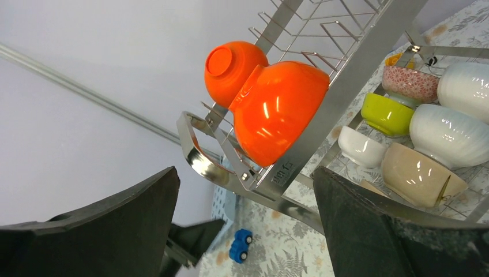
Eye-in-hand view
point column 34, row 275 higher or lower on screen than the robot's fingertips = Lower
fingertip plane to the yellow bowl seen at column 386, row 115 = 9 in
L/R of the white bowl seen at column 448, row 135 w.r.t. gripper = Right
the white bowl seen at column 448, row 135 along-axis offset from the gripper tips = 5 in
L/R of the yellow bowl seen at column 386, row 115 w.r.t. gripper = Right
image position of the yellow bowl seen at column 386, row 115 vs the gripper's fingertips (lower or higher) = Higher
